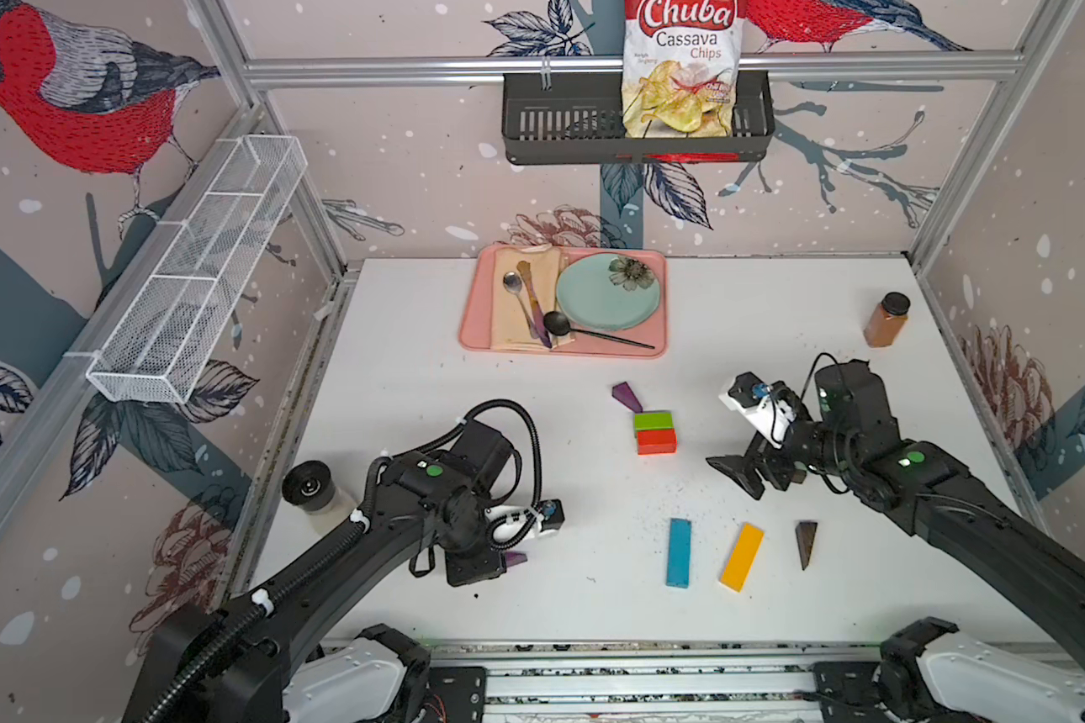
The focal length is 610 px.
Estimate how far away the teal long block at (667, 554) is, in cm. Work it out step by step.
Edge pixels: (667, 523), (667, 584)
True size ≈ 8.0 cm
Size in the image = 584 - 523 = 61 px
Depth = focal length · true size / size in the image = 610 · 8.0 / 61 = 80.0 cm
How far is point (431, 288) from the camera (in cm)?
119.7
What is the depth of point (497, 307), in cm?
115.2
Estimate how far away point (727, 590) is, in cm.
83.1
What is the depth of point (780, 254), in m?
1.27
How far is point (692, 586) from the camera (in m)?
0.84
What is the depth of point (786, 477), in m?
0.73
